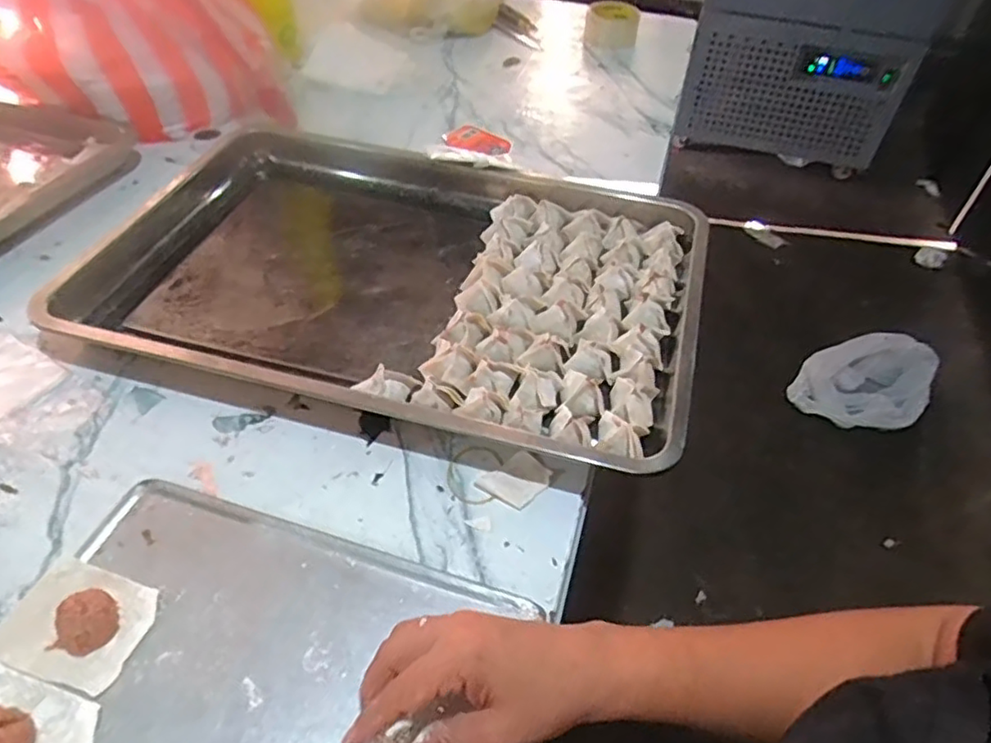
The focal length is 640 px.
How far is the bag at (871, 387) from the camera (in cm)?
147.9
